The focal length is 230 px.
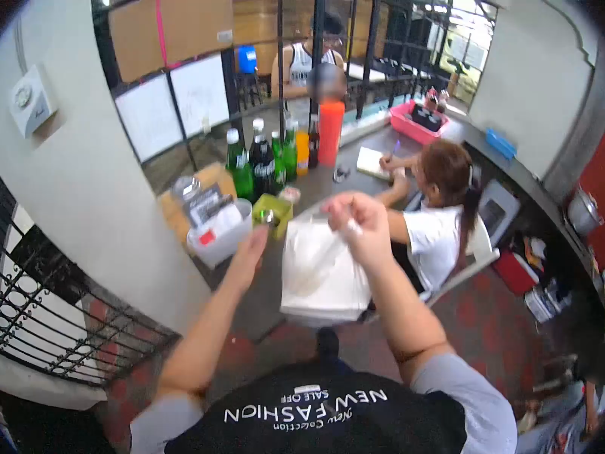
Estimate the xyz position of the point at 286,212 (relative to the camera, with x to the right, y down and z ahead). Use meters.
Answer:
(-0.050, -0.045, 0.713)

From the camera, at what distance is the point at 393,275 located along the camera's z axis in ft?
0.953

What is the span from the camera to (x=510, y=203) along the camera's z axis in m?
1.239

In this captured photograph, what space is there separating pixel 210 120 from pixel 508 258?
2.145m

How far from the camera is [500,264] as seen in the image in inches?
54.09

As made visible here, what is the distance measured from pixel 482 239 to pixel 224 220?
41.80 inches

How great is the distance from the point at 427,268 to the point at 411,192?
1.026 ft

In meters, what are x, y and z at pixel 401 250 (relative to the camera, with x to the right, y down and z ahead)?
(0.375, 0.089, 0.829)

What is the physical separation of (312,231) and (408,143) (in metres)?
1.160

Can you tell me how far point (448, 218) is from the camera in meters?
0.649

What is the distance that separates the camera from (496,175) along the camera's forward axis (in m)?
1.237

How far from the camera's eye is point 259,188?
27.61 inches

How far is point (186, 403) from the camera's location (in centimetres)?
21.8

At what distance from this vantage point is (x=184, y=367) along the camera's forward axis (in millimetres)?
284

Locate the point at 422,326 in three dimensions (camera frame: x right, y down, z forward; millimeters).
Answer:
(190, 155, 307)

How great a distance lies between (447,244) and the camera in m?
0.665
